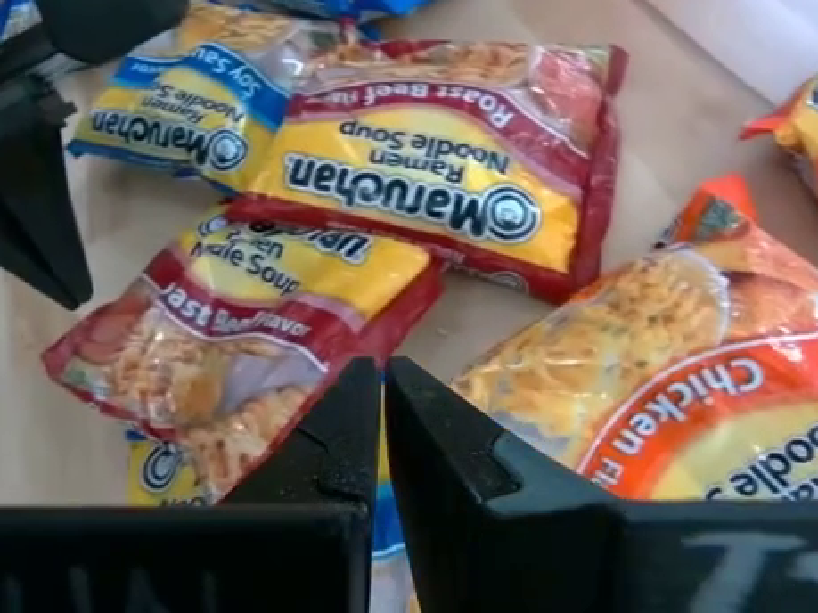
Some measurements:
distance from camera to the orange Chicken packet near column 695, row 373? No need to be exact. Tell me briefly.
Maybe 17 cm.
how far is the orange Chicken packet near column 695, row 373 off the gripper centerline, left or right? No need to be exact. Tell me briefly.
Something like 10 cm right.
